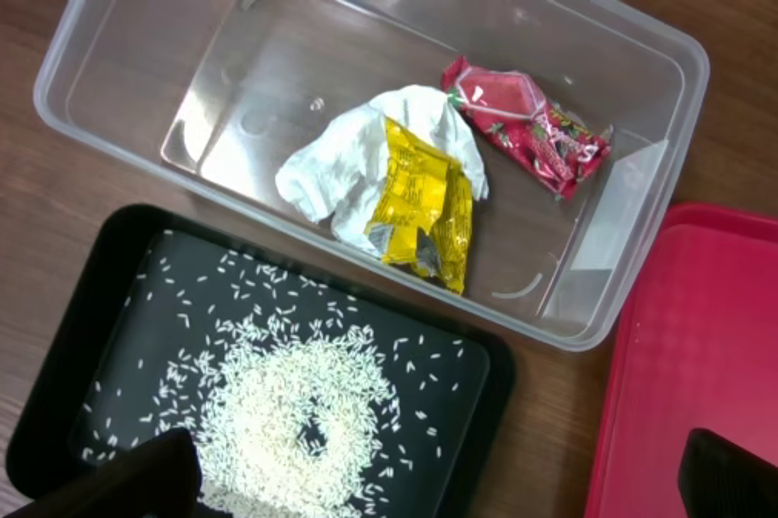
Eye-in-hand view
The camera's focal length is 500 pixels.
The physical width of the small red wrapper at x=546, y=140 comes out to 4.5 centimeters.
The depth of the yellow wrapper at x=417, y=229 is 31.2 centimeters.
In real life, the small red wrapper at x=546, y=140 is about 12.0 centimeters long.
